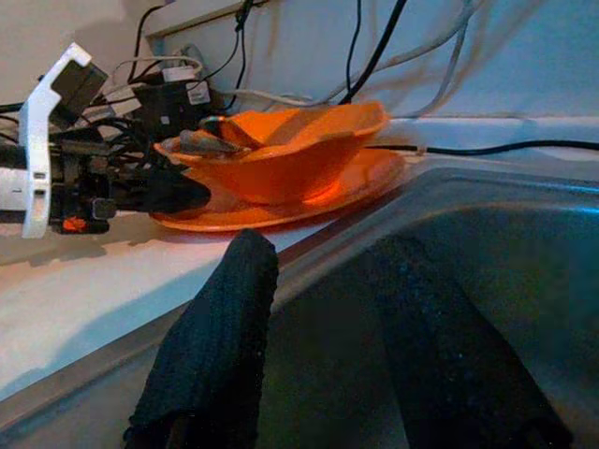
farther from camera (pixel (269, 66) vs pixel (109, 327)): pixel (269, 66)
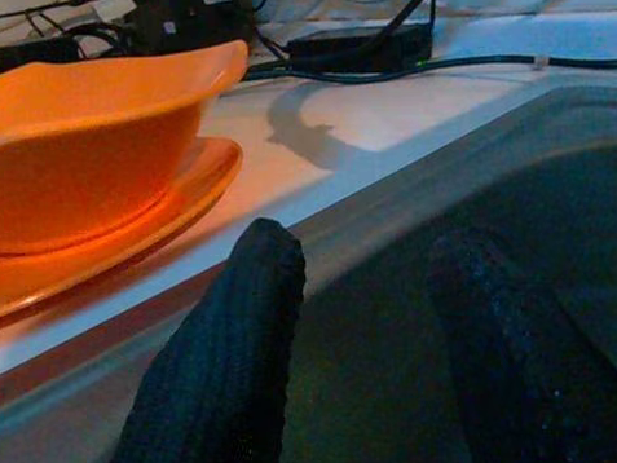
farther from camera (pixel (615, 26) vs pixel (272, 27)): pixel (272, 27)
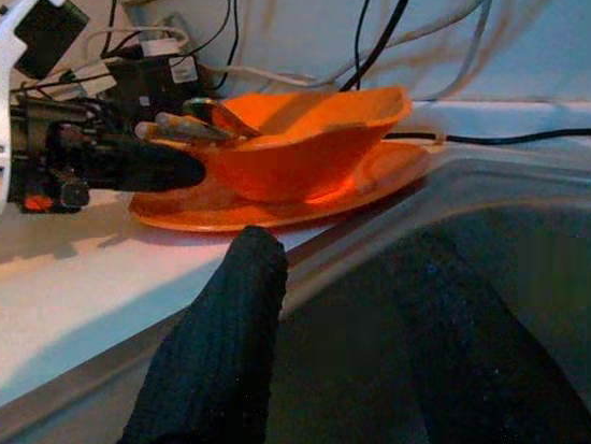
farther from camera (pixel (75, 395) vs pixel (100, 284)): pixel (100, 284)
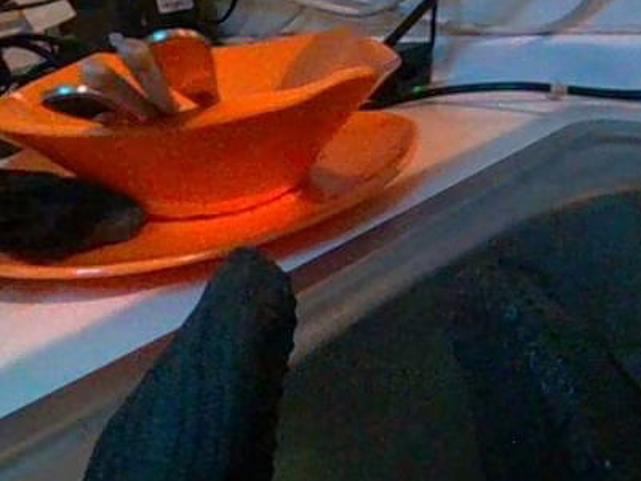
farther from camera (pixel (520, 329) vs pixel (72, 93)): pixel (72, 93)
